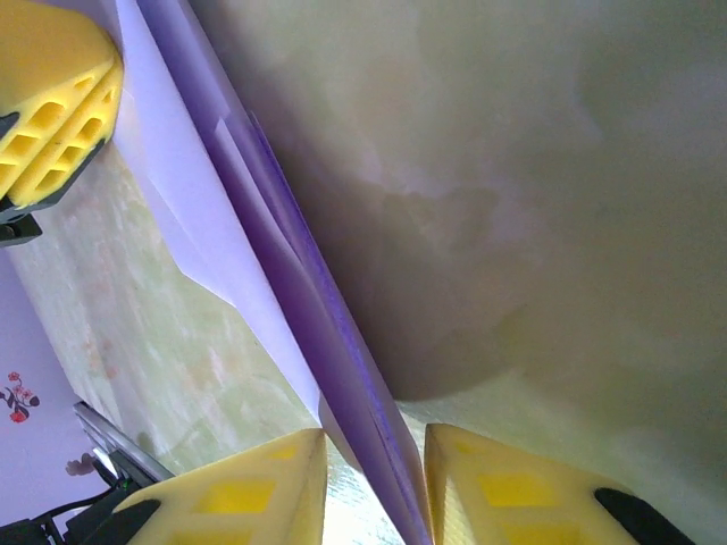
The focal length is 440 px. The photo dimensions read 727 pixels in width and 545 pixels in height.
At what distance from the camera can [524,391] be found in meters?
0.080

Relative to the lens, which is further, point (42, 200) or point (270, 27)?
point (42, 200)

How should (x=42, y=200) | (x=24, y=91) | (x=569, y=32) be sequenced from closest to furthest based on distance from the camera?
(x=569, y=32) → (x=24, y=91) → (x=42, y=200)

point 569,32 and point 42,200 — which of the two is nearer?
point 569,32

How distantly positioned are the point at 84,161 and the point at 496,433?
17.1 centimetres

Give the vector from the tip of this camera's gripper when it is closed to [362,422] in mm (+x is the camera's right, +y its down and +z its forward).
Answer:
(-3, -4, 2)

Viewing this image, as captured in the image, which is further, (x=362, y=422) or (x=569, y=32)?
(x=362, y=422)

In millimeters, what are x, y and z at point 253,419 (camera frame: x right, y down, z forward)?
(-45, 58, 175)

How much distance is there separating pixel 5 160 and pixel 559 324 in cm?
15.0

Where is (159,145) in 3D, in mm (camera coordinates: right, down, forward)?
(-60, -37, 128)

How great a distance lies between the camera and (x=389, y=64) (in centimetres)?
7.5

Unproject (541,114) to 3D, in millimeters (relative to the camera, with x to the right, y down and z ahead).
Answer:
(24, -22, 61)

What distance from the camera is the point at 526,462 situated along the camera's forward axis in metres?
0.072

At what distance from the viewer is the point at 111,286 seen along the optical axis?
0.835ft

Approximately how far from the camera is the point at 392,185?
8.4cm

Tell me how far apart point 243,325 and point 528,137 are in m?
0.116

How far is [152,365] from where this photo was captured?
252 mm

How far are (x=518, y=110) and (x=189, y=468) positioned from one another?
29.9 cm

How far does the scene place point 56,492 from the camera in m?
0.629

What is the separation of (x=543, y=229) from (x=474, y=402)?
40mm

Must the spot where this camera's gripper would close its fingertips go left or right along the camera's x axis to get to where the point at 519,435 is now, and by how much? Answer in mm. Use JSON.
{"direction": "right", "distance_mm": 28}

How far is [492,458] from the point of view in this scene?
7.4cm

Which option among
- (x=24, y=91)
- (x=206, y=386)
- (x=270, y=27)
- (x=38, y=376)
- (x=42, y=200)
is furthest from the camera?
(x=38, y=376)

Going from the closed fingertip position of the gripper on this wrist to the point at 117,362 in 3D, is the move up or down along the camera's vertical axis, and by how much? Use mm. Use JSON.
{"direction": "down", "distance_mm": 29}

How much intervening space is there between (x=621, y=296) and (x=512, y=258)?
0.017 m

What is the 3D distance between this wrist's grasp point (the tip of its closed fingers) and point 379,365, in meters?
0.020

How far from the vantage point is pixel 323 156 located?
9.4 centimetres
